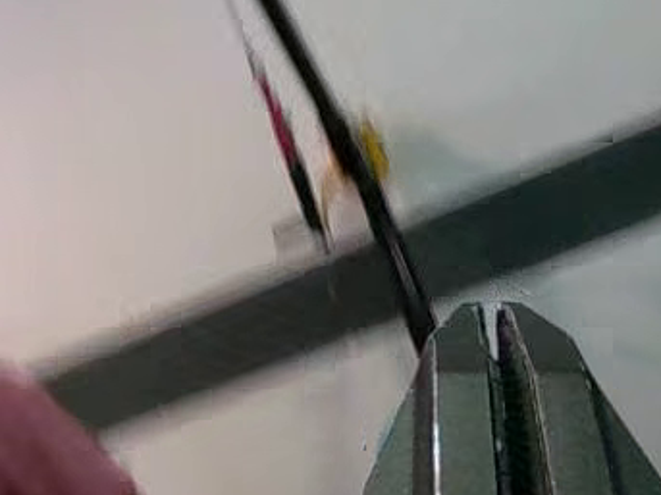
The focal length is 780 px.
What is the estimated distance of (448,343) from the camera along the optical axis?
0.093 m

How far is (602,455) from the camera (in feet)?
0.250

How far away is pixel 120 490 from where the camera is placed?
113.1 cm

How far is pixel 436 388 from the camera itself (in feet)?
0.284
